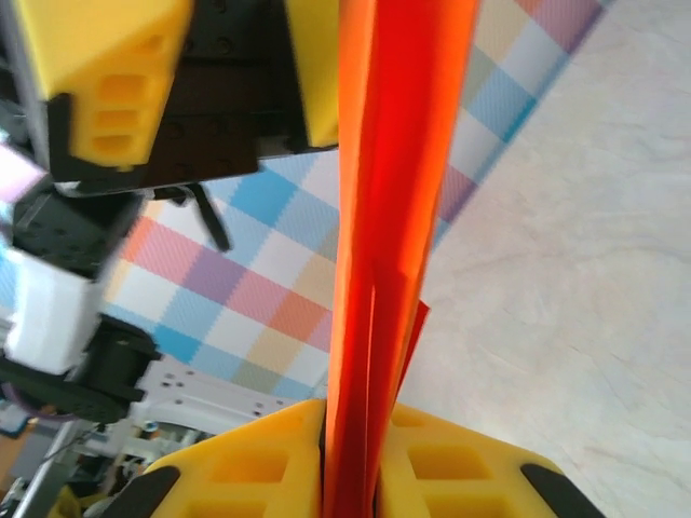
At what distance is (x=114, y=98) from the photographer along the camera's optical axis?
9.9cm

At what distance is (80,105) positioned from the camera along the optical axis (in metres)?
0.097

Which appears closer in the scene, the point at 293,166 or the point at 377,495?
the point at 377,495

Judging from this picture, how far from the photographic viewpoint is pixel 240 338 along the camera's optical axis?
81.1cm

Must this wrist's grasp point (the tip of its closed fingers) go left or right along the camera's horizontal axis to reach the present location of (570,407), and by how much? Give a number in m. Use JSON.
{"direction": "right", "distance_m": 0.217}

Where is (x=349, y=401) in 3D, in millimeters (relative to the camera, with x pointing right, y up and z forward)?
(1, -21, 62)

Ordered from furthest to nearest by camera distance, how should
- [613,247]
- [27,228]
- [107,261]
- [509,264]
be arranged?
[509,264] > [613,247] > [107,261] > [27,228]

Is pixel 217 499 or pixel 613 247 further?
pixel 613 247

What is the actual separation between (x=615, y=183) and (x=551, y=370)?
226mm

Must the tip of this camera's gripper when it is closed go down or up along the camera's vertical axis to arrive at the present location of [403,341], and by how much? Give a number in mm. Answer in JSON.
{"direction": "up", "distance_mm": 24}

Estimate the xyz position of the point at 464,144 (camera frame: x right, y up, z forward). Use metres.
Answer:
(0.222, 0.208, 0.754)

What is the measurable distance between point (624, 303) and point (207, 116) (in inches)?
16.26

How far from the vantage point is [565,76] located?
661 millimetres

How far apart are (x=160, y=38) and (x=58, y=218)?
200 millimetres

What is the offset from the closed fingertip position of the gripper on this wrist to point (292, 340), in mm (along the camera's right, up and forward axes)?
(-97, -122, 744)

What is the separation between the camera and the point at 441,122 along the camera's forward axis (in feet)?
0.172

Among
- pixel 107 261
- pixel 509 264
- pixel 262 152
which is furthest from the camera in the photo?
pixel 509 264

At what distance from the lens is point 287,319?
0.818 metres

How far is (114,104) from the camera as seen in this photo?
10.1 centimetres

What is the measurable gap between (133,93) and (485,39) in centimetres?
73.6

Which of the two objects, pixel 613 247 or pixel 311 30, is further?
pixel 613 247

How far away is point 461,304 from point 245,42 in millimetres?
514

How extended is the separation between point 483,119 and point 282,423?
768mm

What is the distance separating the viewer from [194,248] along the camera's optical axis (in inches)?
28.62

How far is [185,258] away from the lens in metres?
0.730

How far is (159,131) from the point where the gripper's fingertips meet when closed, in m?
0.121

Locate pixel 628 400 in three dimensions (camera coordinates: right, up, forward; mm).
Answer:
(246, -120, 358)
